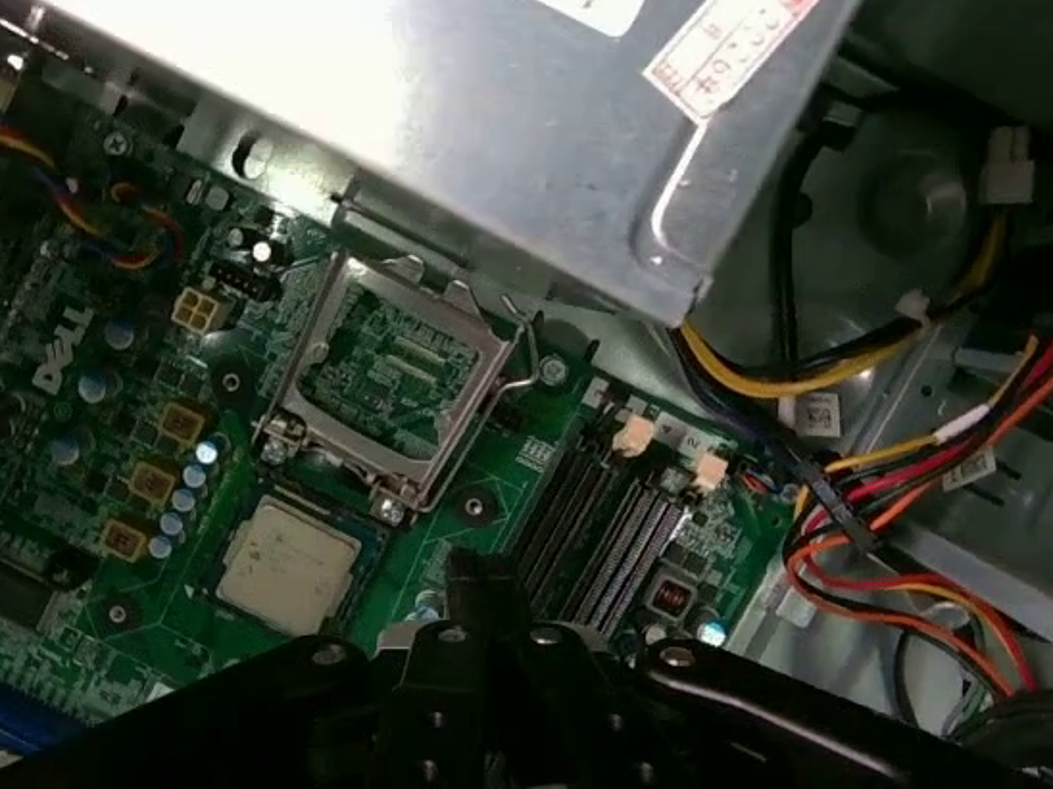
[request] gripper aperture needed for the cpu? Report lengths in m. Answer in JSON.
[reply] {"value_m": 0.034}
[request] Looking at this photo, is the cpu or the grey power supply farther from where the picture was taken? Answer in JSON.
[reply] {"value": "cpu"}
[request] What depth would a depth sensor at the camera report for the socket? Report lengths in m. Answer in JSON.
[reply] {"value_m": 0.208}
